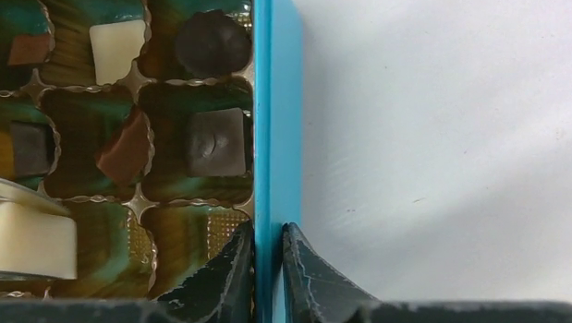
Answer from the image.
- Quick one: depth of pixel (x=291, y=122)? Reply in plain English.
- The camera is 167 mm from pixel (x=291, y=122).
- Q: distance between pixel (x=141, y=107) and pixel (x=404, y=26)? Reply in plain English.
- approx 123 mm
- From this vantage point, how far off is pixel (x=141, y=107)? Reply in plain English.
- Somewhere near 175 mm.
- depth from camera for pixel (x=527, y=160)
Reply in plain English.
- It's about 181 mm away.
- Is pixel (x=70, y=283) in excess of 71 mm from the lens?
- Yes
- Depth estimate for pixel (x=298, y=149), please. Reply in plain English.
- Estimated at 184 mm.
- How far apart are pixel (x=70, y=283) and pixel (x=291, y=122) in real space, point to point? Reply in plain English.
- It's about 126 mm.
